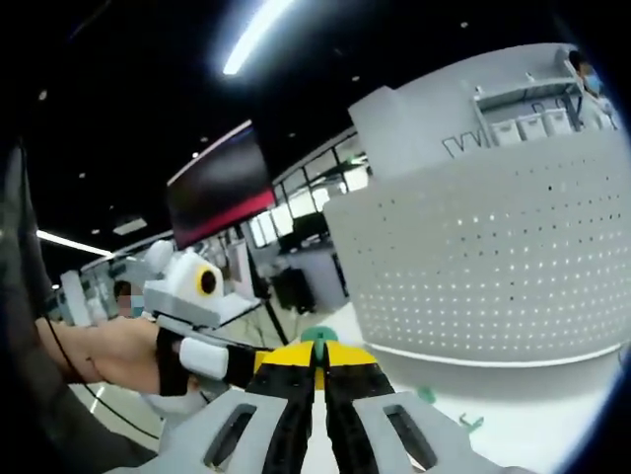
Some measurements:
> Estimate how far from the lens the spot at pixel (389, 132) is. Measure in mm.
2418 mm
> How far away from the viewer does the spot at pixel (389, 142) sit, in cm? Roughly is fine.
247 cm
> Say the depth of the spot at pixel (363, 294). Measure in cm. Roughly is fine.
44 cm
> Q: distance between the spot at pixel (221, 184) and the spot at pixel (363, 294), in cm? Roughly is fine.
63 cm
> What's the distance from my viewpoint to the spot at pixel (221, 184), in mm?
707 mm
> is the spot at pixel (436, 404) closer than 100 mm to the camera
no
